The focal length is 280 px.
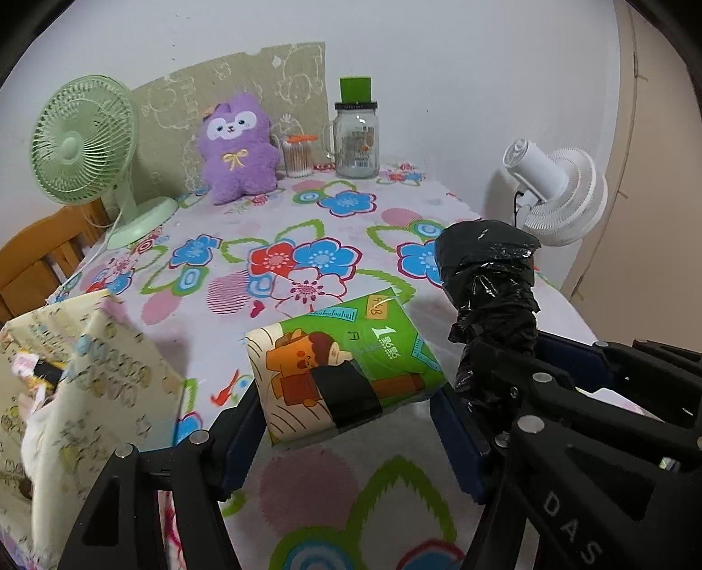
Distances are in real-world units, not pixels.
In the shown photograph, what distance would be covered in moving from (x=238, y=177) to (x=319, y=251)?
240 millimetres

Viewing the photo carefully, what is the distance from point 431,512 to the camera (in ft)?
0.352

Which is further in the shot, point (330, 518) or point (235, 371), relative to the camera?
point (235, 371)

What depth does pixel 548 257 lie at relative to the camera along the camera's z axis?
0.941 m

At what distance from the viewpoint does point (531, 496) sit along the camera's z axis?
3.8 cm

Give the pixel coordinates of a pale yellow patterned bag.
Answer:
(71, 370)

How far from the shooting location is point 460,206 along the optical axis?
0.380 metres

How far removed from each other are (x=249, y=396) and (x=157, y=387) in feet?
0.310

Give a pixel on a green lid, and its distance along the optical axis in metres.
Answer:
[355, 90], 0.373 metres

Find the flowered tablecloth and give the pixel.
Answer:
[302, 248]

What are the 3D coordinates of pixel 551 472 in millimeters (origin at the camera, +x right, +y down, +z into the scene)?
(41, 36, 35)

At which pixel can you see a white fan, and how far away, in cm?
[560,193], 50.4 cm

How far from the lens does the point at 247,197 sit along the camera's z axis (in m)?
0.438

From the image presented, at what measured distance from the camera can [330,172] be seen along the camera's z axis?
507 mm

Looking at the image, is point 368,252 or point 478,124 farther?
point 478,124

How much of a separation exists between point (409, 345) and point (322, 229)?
0.246 metres

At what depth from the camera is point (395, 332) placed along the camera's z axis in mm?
113

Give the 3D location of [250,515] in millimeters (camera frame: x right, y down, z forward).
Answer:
(-56, 125, 107)

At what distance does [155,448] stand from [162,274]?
0.764 ft

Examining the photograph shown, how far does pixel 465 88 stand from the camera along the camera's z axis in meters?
0.503

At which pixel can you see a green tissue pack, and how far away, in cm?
[343,370], 10.0 cm

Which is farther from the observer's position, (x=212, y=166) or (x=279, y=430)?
(x=212, y=166)

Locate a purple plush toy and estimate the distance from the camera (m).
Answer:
(239, 148), 0.398 m
